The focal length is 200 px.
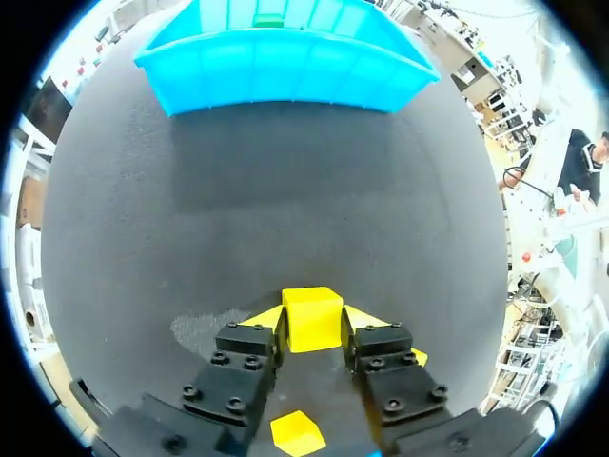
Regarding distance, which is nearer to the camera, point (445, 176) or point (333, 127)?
point (333, 127)

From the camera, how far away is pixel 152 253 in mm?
105

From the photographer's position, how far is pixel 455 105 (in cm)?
23.4

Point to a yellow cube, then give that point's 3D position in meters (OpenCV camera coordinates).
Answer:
[312,319], at (-0.001, 0.043, 0.093)

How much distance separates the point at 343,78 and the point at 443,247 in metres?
0.180

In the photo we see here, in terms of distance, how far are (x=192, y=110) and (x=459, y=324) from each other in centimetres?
34.5

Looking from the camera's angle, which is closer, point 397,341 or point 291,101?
point 397,341

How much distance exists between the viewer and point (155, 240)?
0.107m

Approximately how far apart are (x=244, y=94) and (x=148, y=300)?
167 mm

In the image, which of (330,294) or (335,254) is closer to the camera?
(330,294)

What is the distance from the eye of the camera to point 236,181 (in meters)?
0.128

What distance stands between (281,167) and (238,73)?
7.7 centimetres

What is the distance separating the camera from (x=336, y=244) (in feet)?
0.463

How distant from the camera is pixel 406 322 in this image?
150mm

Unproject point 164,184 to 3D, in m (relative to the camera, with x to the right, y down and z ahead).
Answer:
(-0.108, -0.035, 0.113)

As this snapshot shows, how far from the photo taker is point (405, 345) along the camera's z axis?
6.5 centimetres

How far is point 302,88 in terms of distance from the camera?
0.126m

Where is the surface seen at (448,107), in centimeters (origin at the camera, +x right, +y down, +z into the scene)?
(22.1, -20.5, 22.3)
